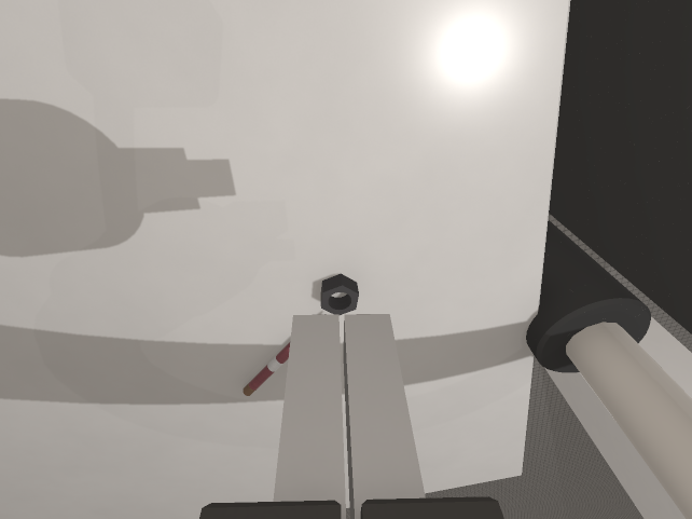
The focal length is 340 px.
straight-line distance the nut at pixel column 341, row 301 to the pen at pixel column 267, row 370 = 9.6 cm
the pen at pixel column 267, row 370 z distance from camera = 29.1 cm
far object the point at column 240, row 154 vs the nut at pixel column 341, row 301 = the nut at pixel column 341, row 301
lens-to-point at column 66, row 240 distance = 21.2 cm
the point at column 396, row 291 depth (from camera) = 26.3 cm
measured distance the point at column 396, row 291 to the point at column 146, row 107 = 19.4 cm
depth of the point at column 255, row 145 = 19.0 cm
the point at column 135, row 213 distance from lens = 20.6 cm
